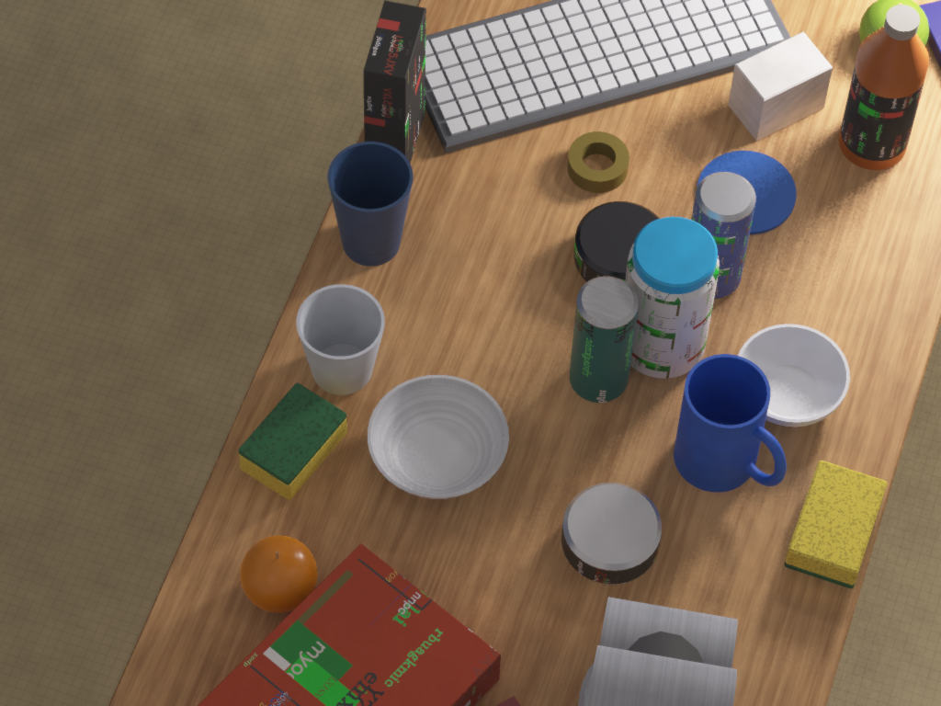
What depth does the camera see pixel [356, 346] at? Measure in meters.
=> The z-distance from the camera to pixel [356, 346] is 2.6 metres.
Estimate the real-world distance between the box located at [396, 78] and the sponge located at [835, 524]. Measure in meters.
=> distance from the box located at [396, 78] to the sponge located at [835, 524] is roughly 0.6 metres
Where along the depth axis is the sponge located at [835, 524], counting from the camera? Measure in meters.
=> The sponge located at [835, 524] sits 2.5 metres from the camera.
Range to the keyboard located at [582, 60]? Measure in meters.
=> The range from the camera to the keyboard located at [582, 60] is 2.7 metres.
Camera distance of the box located at [396, 78]? Measure in meters.
=> The box located at [396, 78] sits 2.5 metres from the camera.
How do pixel [895, 664] and pixel [835, 324] compare, which is closer to the camera?
=> In this photo, of pixel [895, 664] and pixel [835, 324], the one closer to the camera is pixel [835, 324].
